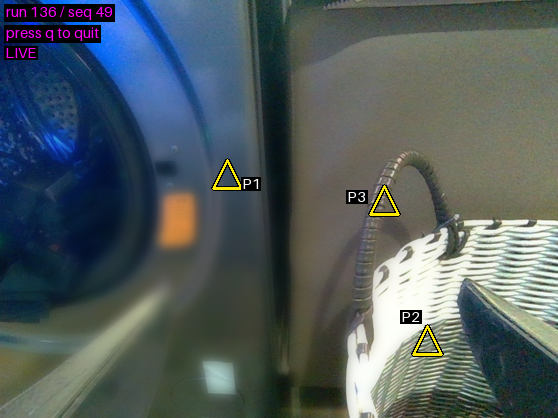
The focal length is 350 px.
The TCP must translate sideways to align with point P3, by 5 centimetres right.
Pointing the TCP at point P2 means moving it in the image down.
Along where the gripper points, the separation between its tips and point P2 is 17 centimetres.
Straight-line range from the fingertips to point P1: 23 centimetres.
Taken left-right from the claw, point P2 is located 15 centimetres right.
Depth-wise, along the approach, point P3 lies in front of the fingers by 11 centimetres.
